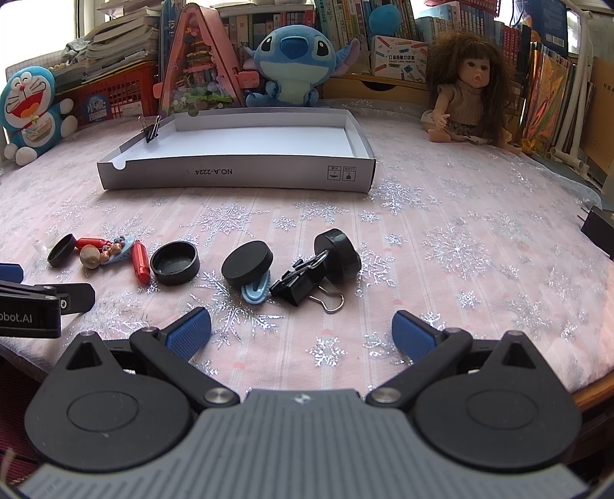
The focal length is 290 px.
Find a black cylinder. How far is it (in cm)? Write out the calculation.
Position in the image: (336, 248)
Edges: (326, 231), (349, 281)
Span in pixels = √((349 - 326)² + (281 - 231)²) = 55 px
True span ≈ 3.3 cm
Distance = focal length · true span / span in pixels = 290 · 3.3 / 55 = 17.4 cm
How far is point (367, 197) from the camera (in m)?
0.267
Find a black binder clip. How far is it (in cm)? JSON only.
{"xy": [297, 282], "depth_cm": 16.2}
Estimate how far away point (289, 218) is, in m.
0.235
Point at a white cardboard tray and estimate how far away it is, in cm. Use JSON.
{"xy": [237, 177], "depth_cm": 26.4}
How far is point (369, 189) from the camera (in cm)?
26.9
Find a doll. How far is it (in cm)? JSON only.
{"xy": [471, 92], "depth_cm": 42.3}
